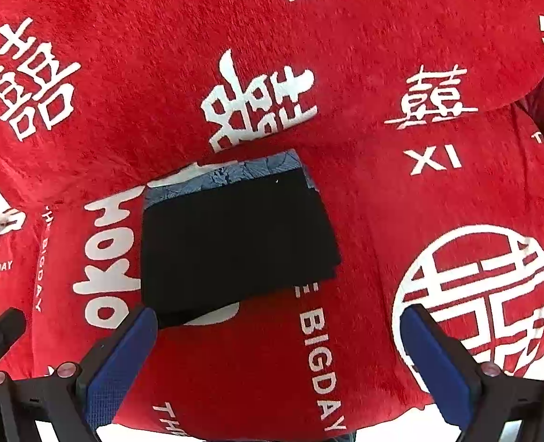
Input: Range to the pants at <233, 243>?
Output: approximately 379 millimeters
Input: Could you check which is nearer to the camera, point <426, 106> or point <312, 393>?
Output: point <312, 393>
Input: How far is point <258, 281> from me, looking through this camera?
Output: approximately 360 millimeters
